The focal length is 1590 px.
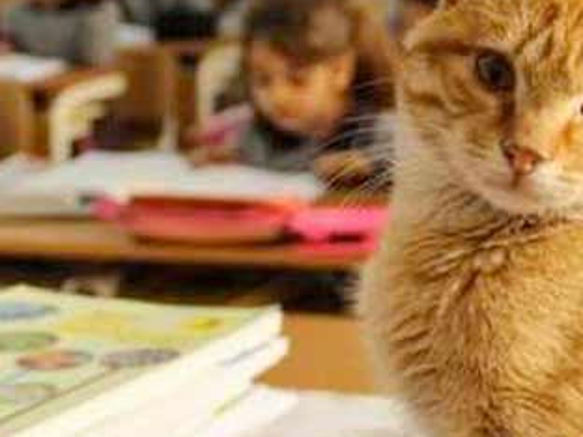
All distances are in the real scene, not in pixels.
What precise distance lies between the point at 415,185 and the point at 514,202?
9 cm

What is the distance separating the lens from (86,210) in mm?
2507

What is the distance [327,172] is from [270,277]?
218 millimetres

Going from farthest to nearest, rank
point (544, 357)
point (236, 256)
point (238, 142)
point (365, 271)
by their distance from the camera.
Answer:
point (238, 142) → point (236, 256) → point (365, 271) → point (544, 357)

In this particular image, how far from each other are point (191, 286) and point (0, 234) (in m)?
0.31

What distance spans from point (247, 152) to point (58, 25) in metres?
2.96

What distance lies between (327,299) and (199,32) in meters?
4.11

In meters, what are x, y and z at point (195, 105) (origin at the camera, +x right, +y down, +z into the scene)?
(-0.31, -0.36, 5.13)

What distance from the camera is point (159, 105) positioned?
537cm

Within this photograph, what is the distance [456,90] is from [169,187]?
1.54 metres

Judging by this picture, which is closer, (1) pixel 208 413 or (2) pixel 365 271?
(2) pixel 365 271

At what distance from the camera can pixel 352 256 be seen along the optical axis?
7.35ft

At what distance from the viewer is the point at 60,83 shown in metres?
4.39

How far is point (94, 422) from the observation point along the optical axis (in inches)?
41.0

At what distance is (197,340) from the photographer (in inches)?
47.4

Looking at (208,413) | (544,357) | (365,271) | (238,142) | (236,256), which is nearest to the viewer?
(544,357)

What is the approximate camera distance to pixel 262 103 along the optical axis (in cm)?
324

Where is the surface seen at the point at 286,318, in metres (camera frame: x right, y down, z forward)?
(-0.01, 0.13, 2.12)

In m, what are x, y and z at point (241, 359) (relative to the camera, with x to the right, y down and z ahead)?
(-0.04, 0.11, 1.24)

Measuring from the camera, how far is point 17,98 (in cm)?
420

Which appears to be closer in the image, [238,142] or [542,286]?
[542,286]

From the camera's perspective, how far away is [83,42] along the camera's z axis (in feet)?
18.8

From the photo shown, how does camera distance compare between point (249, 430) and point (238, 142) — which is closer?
point (249, 430)
